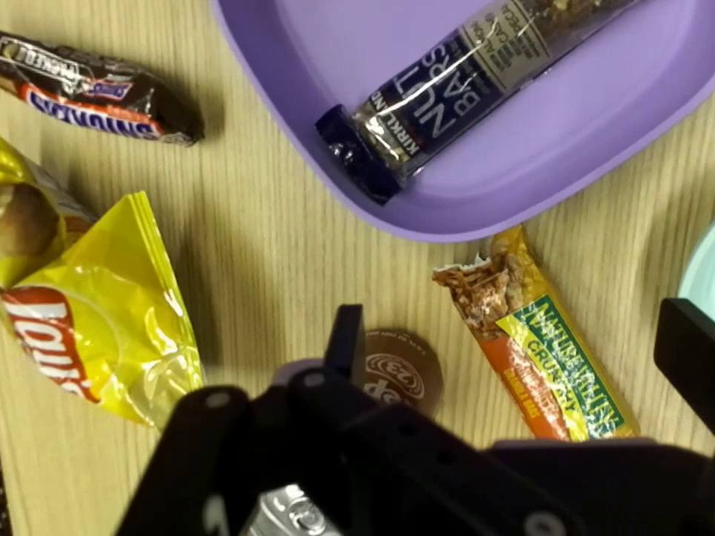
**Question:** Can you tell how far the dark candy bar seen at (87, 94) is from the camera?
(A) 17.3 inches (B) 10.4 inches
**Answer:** (B)

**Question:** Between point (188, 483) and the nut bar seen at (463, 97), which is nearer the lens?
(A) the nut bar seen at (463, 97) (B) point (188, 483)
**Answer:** (B)

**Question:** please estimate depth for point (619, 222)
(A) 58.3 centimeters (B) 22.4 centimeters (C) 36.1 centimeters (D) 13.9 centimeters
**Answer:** (B)

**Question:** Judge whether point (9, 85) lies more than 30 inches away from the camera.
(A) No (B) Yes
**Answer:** (A)

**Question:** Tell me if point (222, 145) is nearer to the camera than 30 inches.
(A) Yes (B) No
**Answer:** (A)

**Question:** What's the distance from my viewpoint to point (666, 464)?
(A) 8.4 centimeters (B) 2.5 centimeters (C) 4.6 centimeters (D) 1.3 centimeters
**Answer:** (A)

